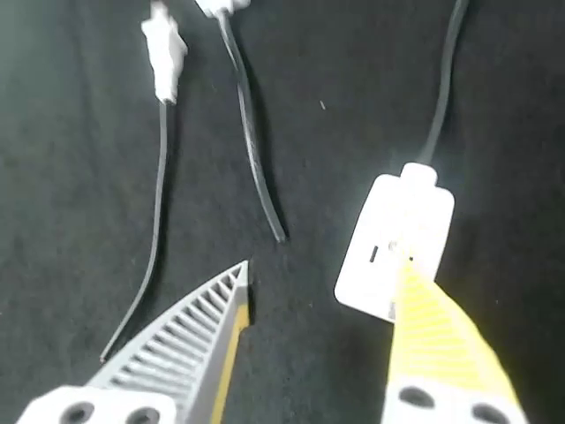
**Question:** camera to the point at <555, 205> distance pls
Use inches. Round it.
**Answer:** approximately 6 inches

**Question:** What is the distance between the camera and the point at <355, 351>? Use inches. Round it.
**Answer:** approximately 6 inches

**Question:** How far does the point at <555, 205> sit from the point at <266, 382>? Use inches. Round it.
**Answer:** approximately 5 inches

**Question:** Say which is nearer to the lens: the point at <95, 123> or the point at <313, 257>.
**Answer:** the point at <313, 257>

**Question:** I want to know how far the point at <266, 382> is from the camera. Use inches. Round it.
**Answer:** approximately 6 inches

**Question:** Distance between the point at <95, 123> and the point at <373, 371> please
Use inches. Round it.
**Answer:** approximately 7 inches

